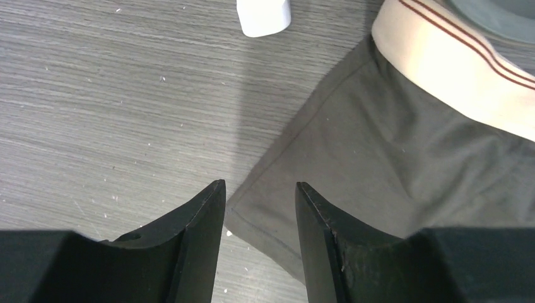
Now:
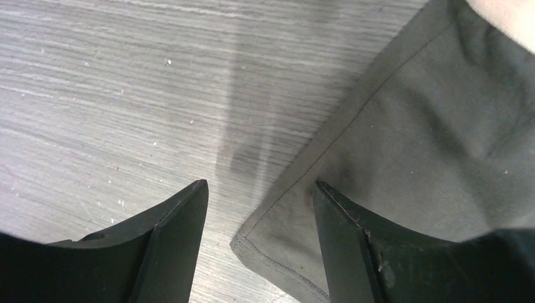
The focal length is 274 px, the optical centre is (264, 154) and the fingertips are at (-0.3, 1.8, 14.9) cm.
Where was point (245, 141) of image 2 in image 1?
[225, 138]
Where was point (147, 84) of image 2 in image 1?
[144, 96]
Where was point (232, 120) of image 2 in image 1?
[215, 123]
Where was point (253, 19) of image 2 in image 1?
[230, 49]
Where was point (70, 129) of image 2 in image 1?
[69, 135]
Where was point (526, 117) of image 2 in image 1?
[411, 115]
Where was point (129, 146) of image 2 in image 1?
[125, 147]
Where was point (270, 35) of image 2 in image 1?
[243, 60]
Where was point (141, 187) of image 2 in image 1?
[134, 182]
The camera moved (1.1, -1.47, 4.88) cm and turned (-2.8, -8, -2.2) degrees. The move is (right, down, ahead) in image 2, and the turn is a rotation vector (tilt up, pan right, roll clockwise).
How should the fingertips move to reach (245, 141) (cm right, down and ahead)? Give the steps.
In image 1: (225, 138)
Lens distortion: small
Without the rotation = (225, 138) rotated by (2.8, 8, 2.2) degrees = (264, 124)
Disparity in x = 264 - 245 = 19 px
Pixels from centre = 264 - 264 = 0 px
Depth = (focal length * move right - pixels from centre * move ahead) / disparity = (274 * 1.1 - 0 * 4.88) / 19 = (301.4 - 0) / 19 = 301.4 / 19 = 15.9 cm
Right of the camera = (x - centre x) * depth / focal length = (245 - 264) * 15.9 / 274 = -1.1 cm
Down from the camera = (y - centre y) * depth / focal length = (141 - 154) * 15.9 / 274 = -0.8 cm
From the fingertips = (right, down, depth) - fingertips = (-1.1, -0.8, 15.9) - (-0.3, 1.8, 14.9) = (-0.8, -2.6, 1.0) cm
Between the fingers? no
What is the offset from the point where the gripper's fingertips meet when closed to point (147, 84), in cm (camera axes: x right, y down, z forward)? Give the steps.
In image 1: (144, 96)
Lens distortion: small
Without the rotation = (144, 96) rotated by (2.8, 8, 2.2) degrees = (189, 81)
Disparity in x = 189 - 147 = 42 px
Pixels from centre = 189 - 264 = -75 px
Depth = (focal length * move right - pixels from centre * move ahead) / disparity = (274 * 1.1 - (-75) * 4.88) / 42 = (301.4 - (-366)) / 42 = 667.4 / 42 = 15.9 cm
Right of the camera = (x - centre x) * depth / focal length = (147 - 264) * 15.9 / 274 = -6.8 cm
Down from the camera = (y - centre y) * depth / focal length = (84 - 154) * 15.9 / 274 = -4.1 cm
From the fingertips = (right, down, depth) - fingertips = (-6.8, -4.1, 15.9) - (-0.3, 1.8, 14.9) = (-6.5, -5.9, 1.0) cm
Between the fingers? no
